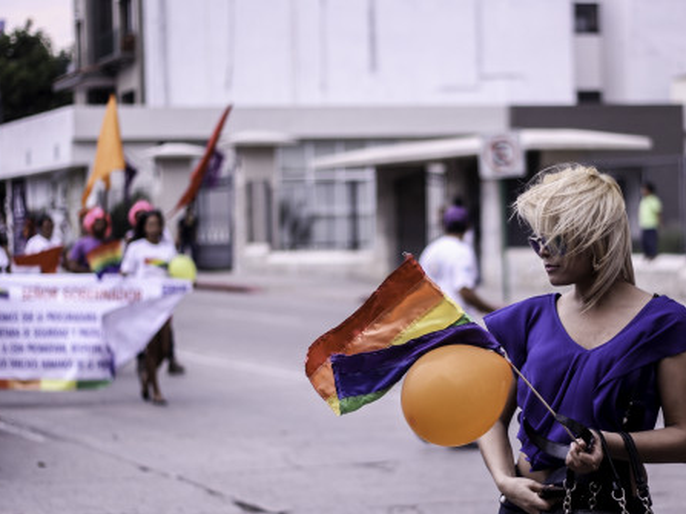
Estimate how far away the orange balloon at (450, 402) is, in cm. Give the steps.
Opposite edges: (400, 394), (511, 394)
Actual size ~ 22.3 cm
Size in pixels = 511 - 400 = 111 px
Focal length ~ 1440 px
Distance = focal length * actual size / size in pixels = 1440 * 22.3 / 111 = 289.3 cm
